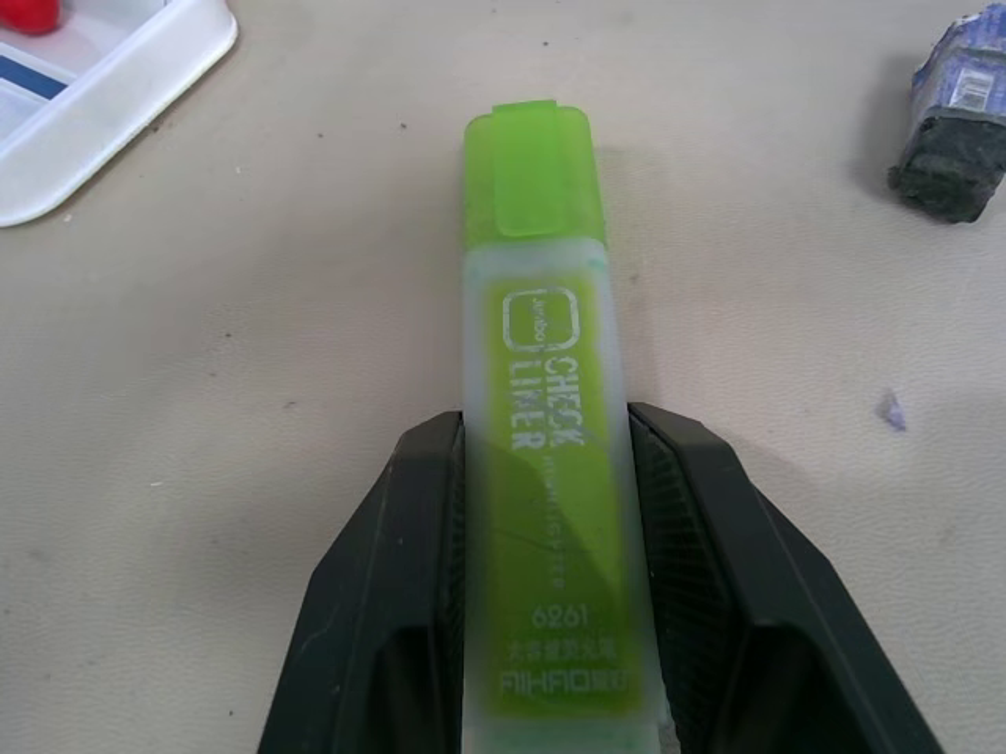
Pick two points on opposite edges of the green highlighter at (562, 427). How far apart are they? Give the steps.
Actual span ~ 2.2 cm
Opposite edges: (469, 427), (626, 427)
Apparent span = 626 - 469 = 157 px
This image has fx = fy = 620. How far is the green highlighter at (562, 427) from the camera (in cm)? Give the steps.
Distance from the camera = focal length * actual span / apparent span = 620 * 2.2 / 157 = 8.7 cm
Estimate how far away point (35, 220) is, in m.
0.147
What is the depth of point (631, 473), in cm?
8.4
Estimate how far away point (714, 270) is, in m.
0.119
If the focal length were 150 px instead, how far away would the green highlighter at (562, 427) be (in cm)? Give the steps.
Distance from the camera = focal length * actual span / apparent span = 150 * 2.2 / 157 = 2.1 cm
